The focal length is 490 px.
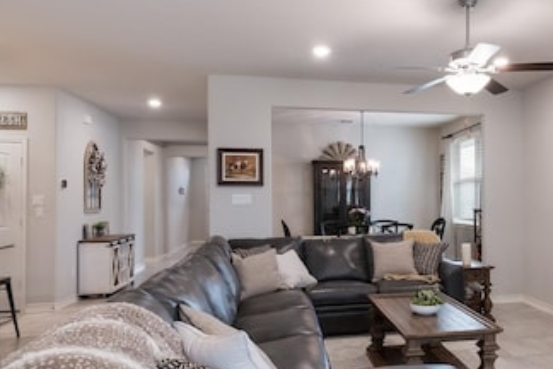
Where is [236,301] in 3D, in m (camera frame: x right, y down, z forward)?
(-0.28, 0.92, 3.91)

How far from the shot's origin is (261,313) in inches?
139

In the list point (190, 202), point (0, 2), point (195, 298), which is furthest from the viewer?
point (190, 202)

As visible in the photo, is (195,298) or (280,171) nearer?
(195,298)

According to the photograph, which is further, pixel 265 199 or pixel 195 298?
pixel 265 199

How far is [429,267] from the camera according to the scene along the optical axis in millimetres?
4670

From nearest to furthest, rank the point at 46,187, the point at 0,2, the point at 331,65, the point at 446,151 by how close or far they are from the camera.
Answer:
the point at 0,2, the point at 331,65, the point at 46,187, the point at 446,151

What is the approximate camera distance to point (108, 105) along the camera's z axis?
763 centimetres

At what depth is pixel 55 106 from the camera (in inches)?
255

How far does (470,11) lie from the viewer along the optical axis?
333cm

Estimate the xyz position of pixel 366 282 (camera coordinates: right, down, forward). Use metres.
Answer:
(0.91, 0.98, 4.73)

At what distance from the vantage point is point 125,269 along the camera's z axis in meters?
7.64

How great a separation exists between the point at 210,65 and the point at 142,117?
3.69m

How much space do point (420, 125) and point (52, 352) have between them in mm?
8590

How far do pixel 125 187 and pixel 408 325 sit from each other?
6.78 meters

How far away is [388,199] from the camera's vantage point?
9284mm

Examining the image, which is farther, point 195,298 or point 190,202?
point 190,202

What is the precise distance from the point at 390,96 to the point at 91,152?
427cm

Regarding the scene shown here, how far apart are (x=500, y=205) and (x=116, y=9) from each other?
14.3 ft

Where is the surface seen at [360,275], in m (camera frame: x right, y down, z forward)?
(0.88, 0.94, 4.90)

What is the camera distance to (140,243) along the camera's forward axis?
374 inches

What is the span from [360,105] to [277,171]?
3.96 m

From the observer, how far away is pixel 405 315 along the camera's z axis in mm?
3112
